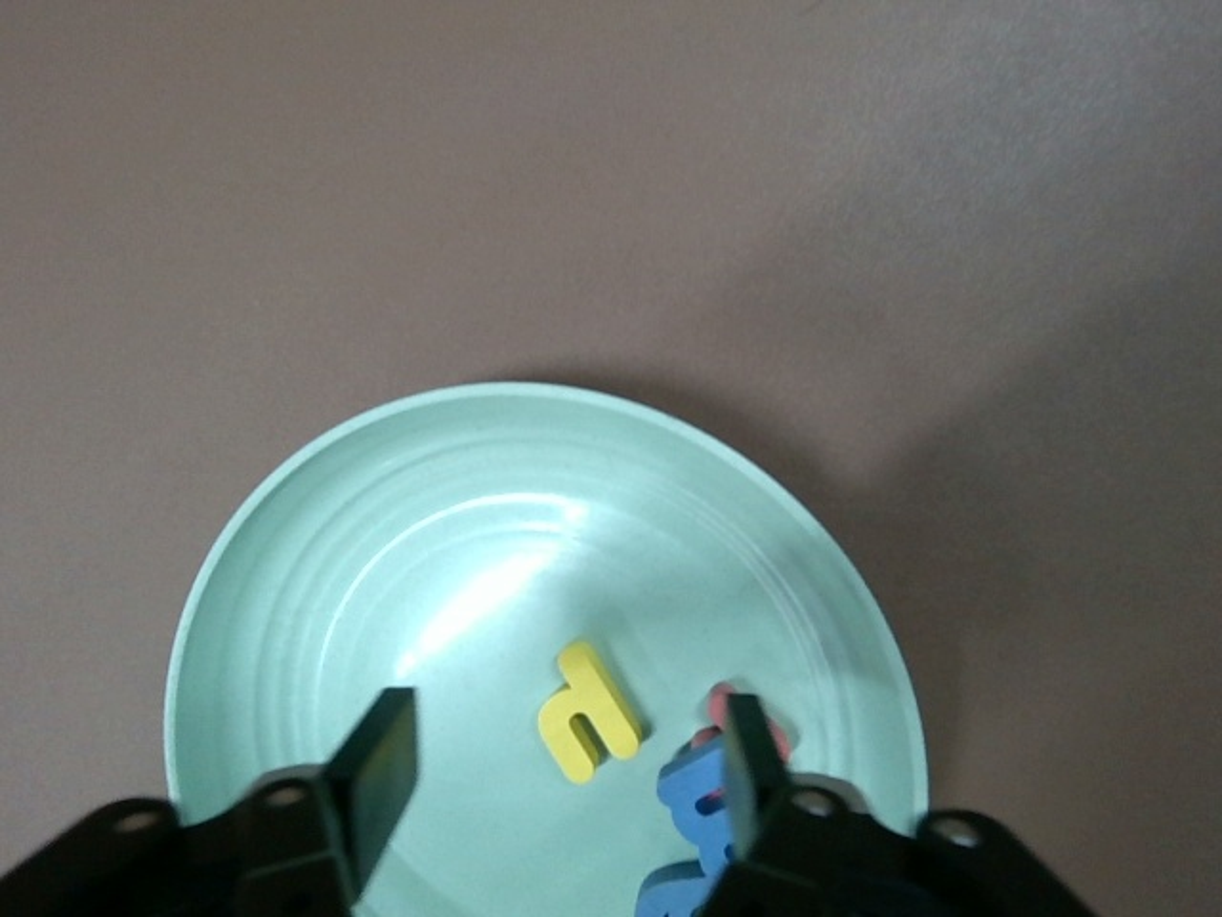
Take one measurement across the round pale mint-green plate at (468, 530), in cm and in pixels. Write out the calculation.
True size ≈ 18.6 cm
Edge pixels: (174, 650), (896, 650)
Size in pixels = 896 - 174 = 722 px
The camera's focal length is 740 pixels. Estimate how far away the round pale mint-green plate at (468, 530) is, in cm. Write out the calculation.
Distance = focal length × true size / size in pixels = 740 × 18.6 / 722 = 19.1 cm
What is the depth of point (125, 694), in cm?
23.4
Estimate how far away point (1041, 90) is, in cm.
18.2
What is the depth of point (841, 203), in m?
0.191
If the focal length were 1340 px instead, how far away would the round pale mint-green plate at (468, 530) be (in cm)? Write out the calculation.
Distance = focal length × true size / size in pixels = 1340 × 18.6 / 722 = 34.5 cm
